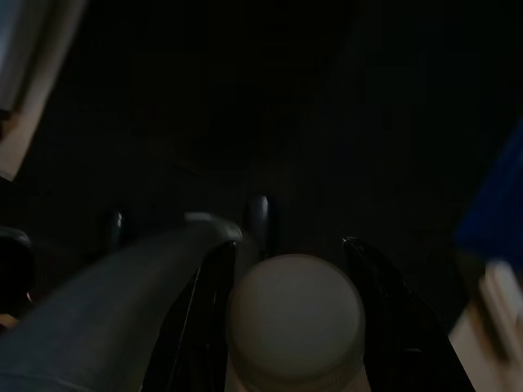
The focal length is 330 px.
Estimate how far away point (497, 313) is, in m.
0.591
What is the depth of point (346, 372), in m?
0.076
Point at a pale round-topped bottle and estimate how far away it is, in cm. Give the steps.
Pixel: (294, 322)
Edges: (227, 322), (364, 322)
Size in pixels = 364 − 227 = 137 px
Actual size ≈ 3.4 cm
Depth = focal length × actual size ÷ size in pixels = 330 × 3.4 ÷ 137 = 8.2 cm
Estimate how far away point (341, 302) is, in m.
0.082
